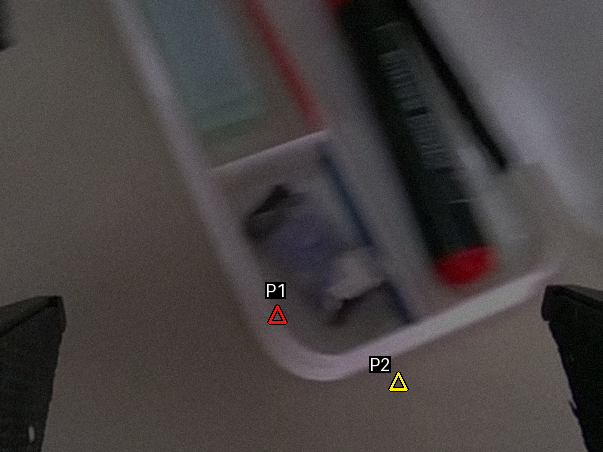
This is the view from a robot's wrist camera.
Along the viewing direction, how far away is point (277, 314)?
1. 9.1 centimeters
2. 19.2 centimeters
2

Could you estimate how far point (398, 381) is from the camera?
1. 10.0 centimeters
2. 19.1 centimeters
2

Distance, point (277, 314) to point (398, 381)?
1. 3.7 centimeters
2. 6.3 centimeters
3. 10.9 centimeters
1

